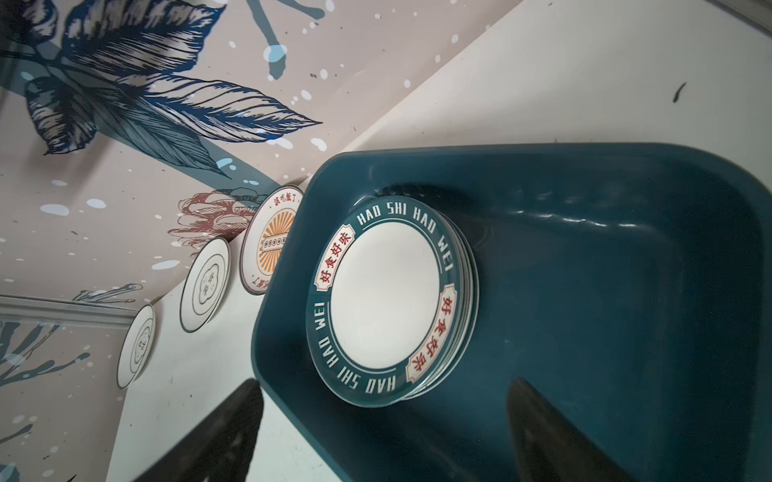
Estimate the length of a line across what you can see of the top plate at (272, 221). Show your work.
Actual size ≈ 17.6 cm
Edges: (245, 288), (285, 186)
Size in pixels = sqrt((285 - 245)^2 + (288 - 186)^2) = 110 px
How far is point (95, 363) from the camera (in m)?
0.67
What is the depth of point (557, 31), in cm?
28.4
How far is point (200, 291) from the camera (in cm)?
56.9
